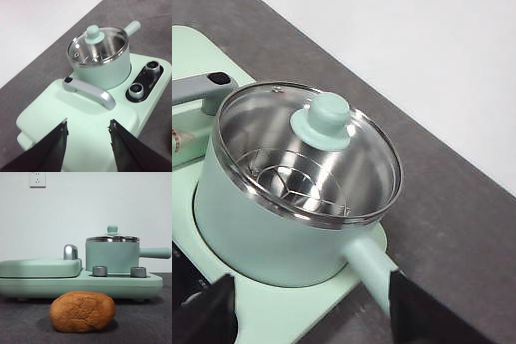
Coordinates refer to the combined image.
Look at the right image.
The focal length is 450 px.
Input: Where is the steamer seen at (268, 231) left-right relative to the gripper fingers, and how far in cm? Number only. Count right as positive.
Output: -3.1
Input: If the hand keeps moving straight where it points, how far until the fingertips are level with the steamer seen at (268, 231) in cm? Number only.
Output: 18.4
